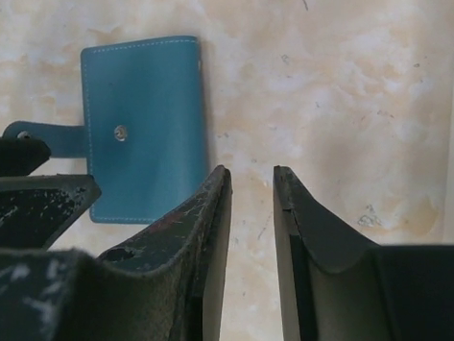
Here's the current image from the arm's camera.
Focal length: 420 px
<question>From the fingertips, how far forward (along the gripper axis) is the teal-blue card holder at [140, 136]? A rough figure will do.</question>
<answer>Looks like 6 centimetres.</answer>
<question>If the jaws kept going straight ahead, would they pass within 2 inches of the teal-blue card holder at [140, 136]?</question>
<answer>No</answer>
